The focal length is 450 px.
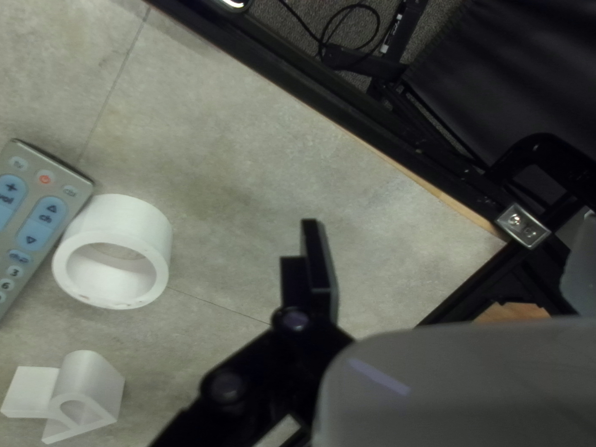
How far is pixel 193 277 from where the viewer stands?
32.6 centimetres

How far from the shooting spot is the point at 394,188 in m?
0.306

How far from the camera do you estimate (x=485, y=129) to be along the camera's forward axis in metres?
0.913

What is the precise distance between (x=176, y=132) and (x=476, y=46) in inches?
37.96

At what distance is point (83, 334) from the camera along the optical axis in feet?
1.129

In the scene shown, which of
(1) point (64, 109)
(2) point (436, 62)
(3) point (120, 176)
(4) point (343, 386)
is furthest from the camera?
(2) point (436, 62)

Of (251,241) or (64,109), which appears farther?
(251,241)

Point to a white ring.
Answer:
(151,227)

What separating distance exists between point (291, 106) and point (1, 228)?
18.3cm

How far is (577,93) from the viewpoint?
0.745 m

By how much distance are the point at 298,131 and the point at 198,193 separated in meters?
0.075

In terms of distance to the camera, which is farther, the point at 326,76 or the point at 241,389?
the point at 326,76

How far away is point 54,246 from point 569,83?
81.6 centimetres

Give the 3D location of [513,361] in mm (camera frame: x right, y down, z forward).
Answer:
(36, 23, 76)

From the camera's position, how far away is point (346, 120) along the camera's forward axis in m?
0.271

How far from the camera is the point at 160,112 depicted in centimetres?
25.2

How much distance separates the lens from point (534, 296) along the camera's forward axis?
1.072 feet

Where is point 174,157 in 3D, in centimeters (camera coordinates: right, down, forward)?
(-7.5, -4.0, 27.0)
